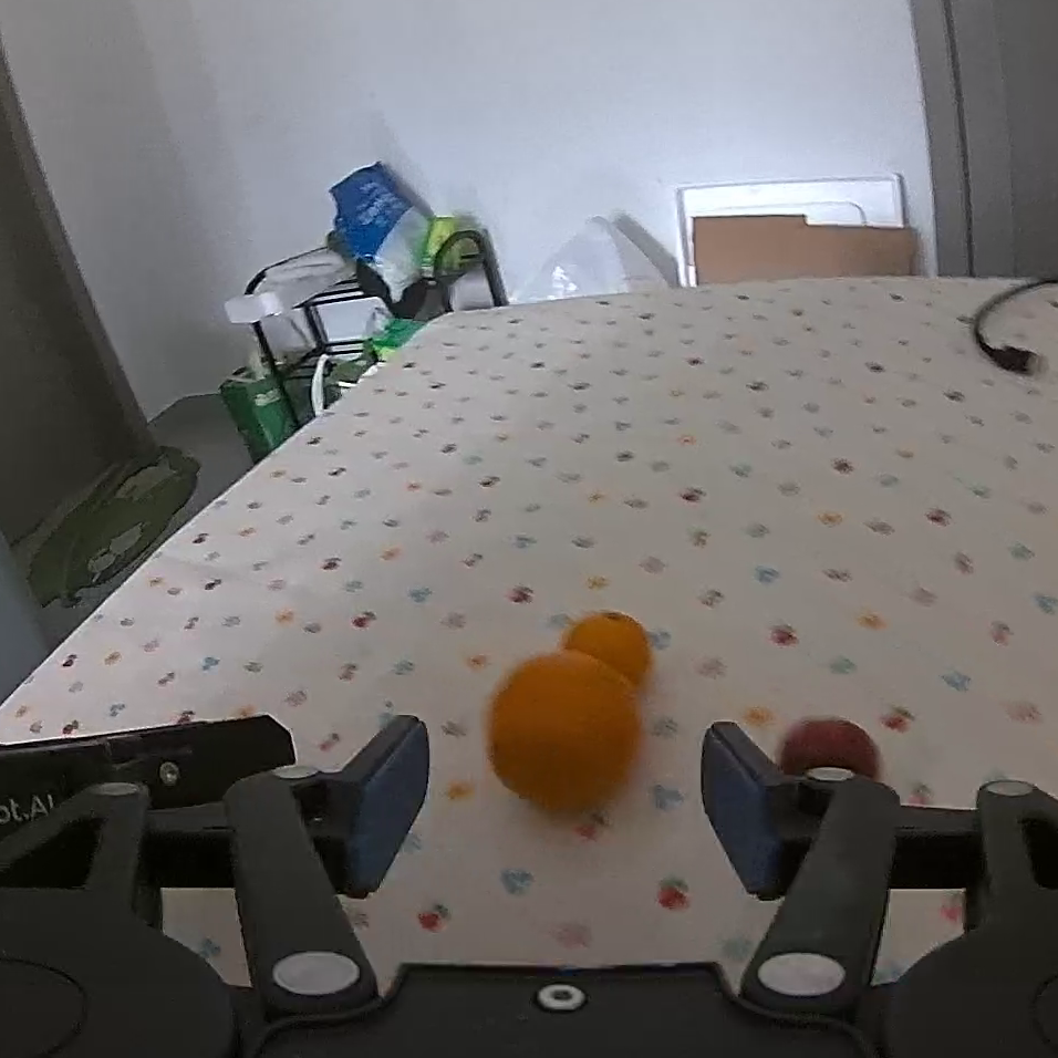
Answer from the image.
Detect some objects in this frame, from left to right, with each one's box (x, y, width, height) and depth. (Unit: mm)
black metal rack: [246, 228, 262, 198], 1802 mm
blue plastic bag: [332, 163, 99, 139], 1694 mm
orange fruit: [488, 651, 153, 162], 179 mm
orange fruit: [562, 613, 90, 78], 219 mm
cardboard box: [693, 216, 224, 70], 1567 mm
dark red fruit: [778, 718, 104, 62], 176 mm

